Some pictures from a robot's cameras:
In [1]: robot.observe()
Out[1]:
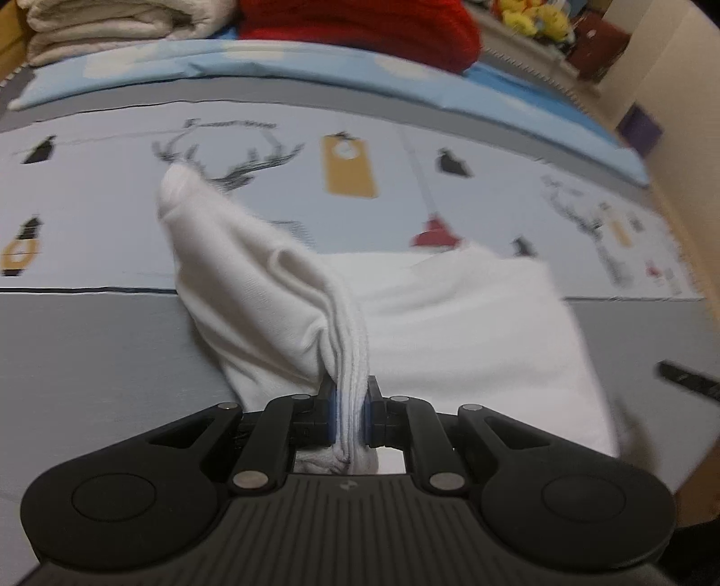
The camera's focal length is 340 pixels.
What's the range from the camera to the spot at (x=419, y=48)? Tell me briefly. The spot at (x=419, y=48) sits about 60.3cm away.
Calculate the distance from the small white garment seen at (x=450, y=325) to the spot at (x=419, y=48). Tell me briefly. ~69.5cm
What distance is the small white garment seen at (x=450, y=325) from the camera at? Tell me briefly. Around 27.9cm.
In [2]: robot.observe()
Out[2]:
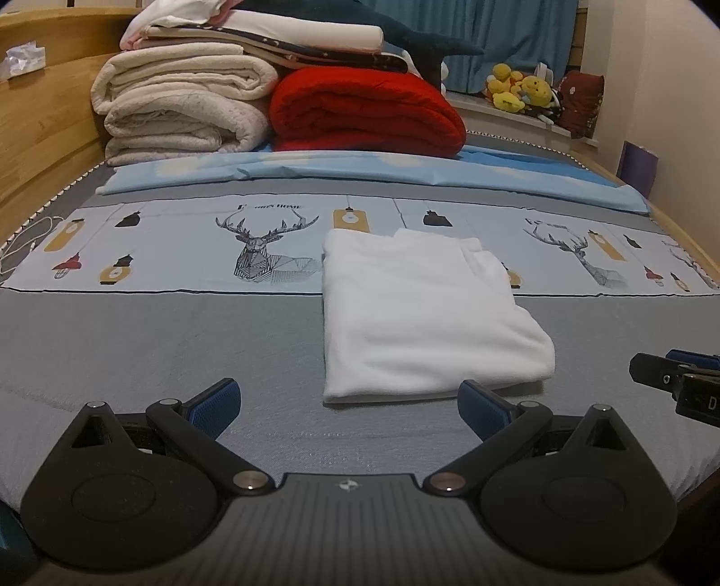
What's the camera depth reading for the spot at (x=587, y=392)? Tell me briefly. It's about 32.3cm away.
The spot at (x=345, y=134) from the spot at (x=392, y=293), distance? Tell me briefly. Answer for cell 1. Close to 27.5cm.
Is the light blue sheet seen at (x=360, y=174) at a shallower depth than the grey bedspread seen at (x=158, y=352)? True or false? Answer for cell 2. false
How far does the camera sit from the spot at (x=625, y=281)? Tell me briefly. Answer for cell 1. It's 46.9cm away.
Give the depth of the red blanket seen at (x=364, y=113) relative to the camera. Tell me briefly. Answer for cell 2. The depth is 81.2cm.
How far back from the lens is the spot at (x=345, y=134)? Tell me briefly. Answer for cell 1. It's about 42.8cm away.
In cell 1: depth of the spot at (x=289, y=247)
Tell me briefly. The depth is 15.6cm.
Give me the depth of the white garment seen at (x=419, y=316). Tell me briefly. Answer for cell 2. 34.7cm, roughly.
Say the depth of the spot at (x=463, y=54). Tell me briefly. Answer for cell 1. Maybe 61.0cm.
